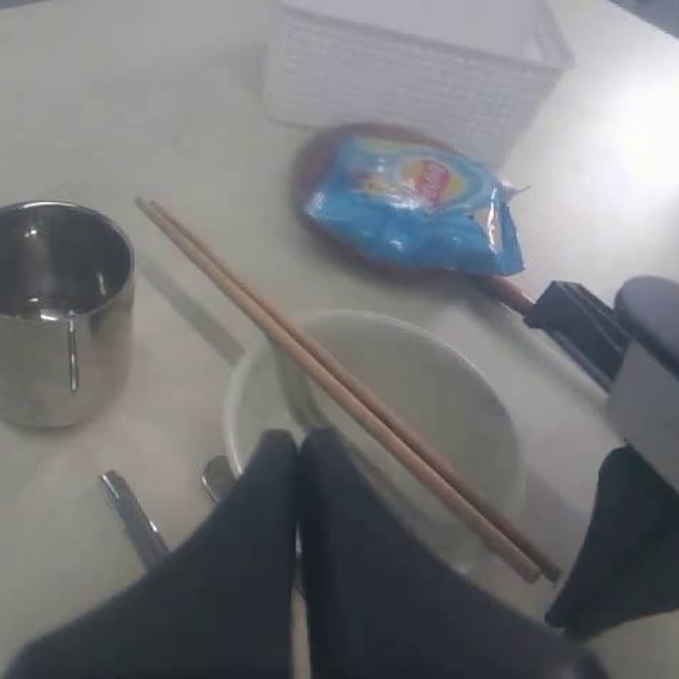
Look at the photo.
Input: Which half of the photo could you skip when looking for the part of the white basket located at x=463, y=71, right or left?
Output: Left
Input: To tow the white basket located at x=463, y=71 further from the centre of the photo, which side of it should the rope be tied to, left or right?
Output: Right
